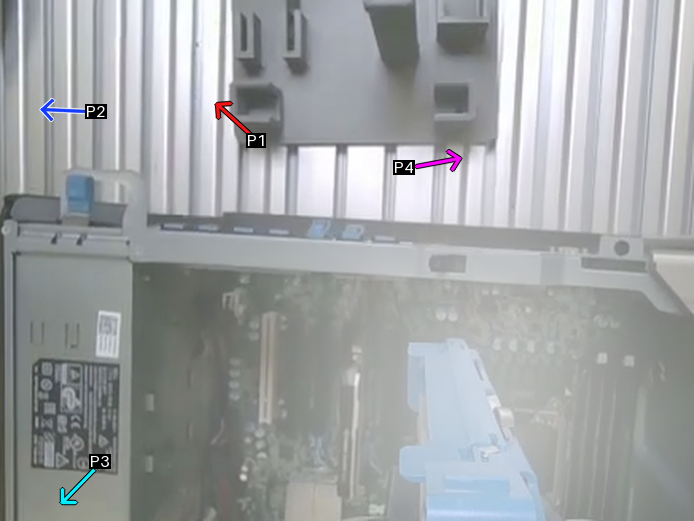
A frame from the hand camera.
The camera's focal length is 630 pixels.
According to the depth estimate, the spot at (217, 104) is 51.9cm from the camera.
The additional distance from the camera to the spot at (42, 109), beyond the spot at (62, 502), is 16.6cm.
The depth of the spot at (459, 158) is 49.6cm.
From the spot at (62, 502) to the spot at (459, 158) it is 35.7cm.
